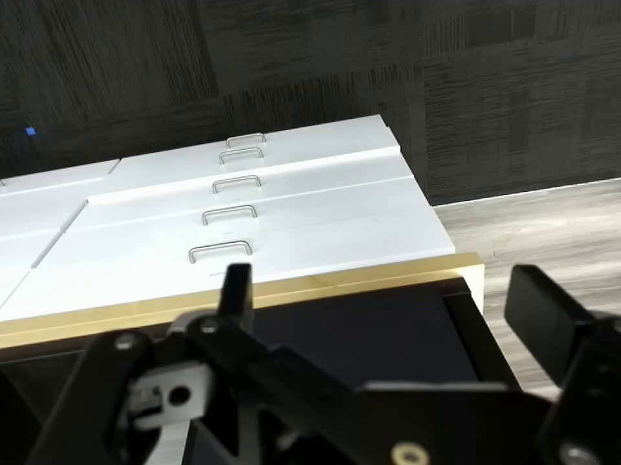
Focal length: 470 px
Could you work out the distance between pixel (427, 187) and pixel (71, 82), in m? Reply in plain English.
The 3D distance between pixel (427, 187) and pixel (71, 82) comes to 1.23 m.
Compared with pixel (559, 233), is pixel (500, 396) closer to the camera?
yes
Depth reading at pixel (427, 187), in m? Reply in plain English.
The camera depth at pixel (427, 187) is 1.71 m.
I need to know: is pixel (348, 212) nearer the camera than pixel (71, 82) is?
yes
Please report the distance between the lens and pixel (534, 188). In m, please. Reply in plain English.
From the lens, pixel (534, 188) is about 1.74 m away.
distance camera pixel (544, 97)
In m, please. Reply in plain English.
Pixel (544, 97) appears at a camera distance of 1.57 m.
